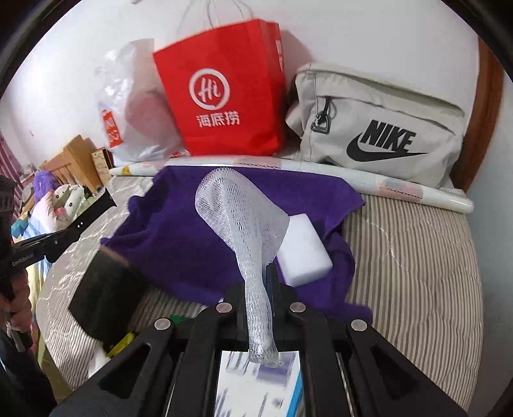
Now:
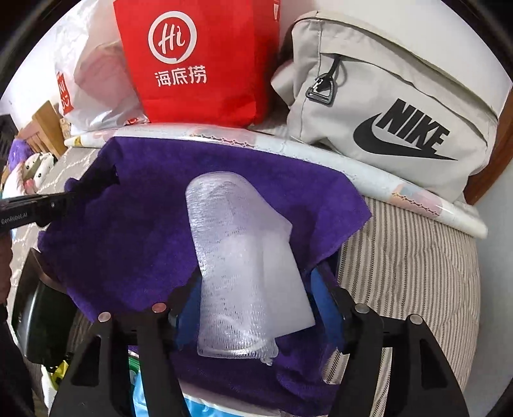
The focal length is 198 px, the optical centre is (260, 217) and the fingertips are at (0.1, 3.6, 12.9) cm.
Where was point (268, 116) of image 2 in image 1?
[286, 145]
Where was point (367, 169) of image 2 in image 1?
[359, 173]
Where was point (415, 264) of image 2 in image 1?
[407, 236]
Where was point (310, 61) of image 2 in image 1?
[311, 102]
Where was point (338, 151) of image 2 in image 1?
[338, 165]
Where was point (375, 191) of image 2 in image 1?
[367, 188]
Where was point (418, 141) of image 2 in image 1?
[392, 146]
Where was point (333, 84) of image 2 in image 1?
[328, 118]
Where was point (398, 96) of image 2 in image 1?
[372, 117]
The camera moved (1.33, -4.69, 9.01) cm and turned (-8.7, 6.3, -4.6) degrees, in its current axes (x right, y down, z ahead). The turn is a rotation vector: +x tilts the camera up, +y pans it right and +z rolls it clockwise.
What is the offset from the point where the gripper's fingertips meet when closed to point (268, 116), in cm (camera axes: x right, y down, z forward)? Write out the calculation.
In image 1: (286, 145)
Lens distortion: small
Without the rotation = (286, 145) rotated by (8.7, -6.3, 4.6) degrees = (272, 111)
Parallax in y = 111 - 116 = -5 px, too small to triangulate
Estimated depth ~ 27.7 cm
Right of the camera ~ 1.2 cm
Down from the camera ~ -15.6 cm
From the fingertips = (right, down, depth) - fingertips = (1.2, -15.6, 27.7) - (0.1, 3.6, 12.9) = (1.1, -19.2, 14.8) cm
Between the fingers? no
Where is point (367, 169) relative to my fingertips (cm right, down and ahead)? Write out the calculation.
In image 1: (359, 173)
Lens distortion: large, but it mostly cancels out here
Without the rotation = (359, 173) rotated by (8.7, -6.3, 4.6) degrees = (341, 150)
Parallax in x = 341 - 367 = -26 px
Pixels from centre = 341 - 260 = 81 px
Depth = (focal length * move right - pixels from centre * move ahead) / parallax = (198 * 1.33 - 81 * 9.01) / (-26) = (263.34 - 729.81) / (-26) = -466.47 / (-26) = 17.9 cm
Right of the camera ~ 11.1 cm
Down from the camera ~ -5.0 cm
From the fingertips = (right, down, depth) - fingertips = (11.1, -5.0, 17.9) - (0.1, 3.6, 12.9) = (11.0, -8.6, 5.0) cm
Between the fingers? no
